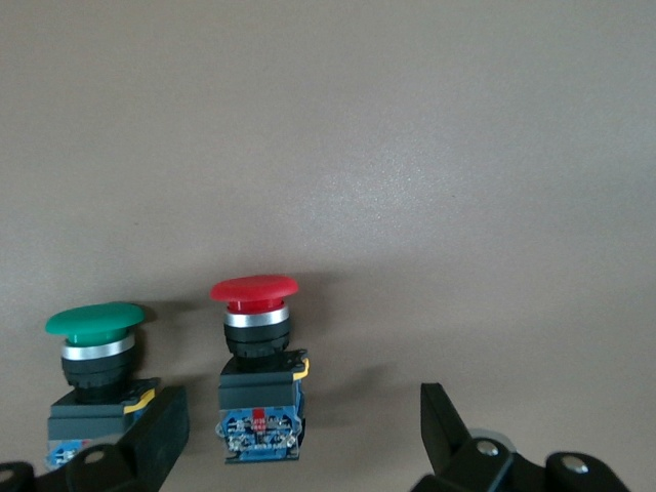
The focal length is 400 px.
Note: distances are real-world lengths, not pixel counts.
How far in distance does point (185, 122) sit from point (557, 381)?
0.229 m

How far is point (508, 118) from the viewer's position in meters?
0.197

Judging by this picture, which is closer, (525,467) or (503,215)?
(525,467)

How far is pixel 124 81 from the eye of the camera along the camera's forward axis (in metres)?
0.196

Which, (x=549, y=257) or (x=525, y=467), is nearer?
(x=525, y=467)

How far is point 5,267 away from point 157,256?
7.7 cm

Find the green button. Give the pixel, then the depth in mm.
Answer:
(96,375), 175 mm

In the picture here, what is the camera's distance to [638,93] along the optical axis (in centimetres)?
19.7

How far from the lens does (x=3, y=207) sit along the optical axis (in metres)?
0.197

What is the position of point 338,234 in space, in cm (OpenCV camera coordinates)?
(0.4, -0.7, 19.8)

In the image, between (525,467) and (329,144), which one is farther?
(329,144)

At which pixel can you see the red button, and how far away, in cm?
[255, 364], 17.9 cm

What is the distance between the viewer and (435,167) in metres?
0.198

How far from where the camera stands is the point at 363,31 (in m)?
0.196

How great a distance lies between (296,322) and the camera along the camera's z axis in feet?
0.655

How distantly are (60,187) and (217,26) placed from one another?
112 mm

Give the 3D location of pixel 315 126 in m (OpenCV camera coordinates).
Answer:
(-0.008, -0.060, 0.197)

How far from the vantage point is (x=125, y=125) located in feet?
0.644

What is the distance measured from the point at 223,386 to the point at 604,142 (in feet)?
0.716
